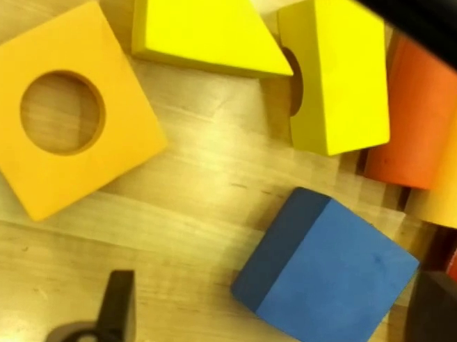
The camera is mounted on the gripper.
<question>If a person looks straight into the lens, is the plain blue block at (x=325, y=276) on their right side relative to the orange block at (x=71, y=46)?</question>
<answer>No</answer>
<question>Is it accurate to tell a viewer of this photo that the orange block at (x=71, y=46) sits on the left side of the plain blue block at (x=325, y=276)?</question>
<answer>Yes</answer>
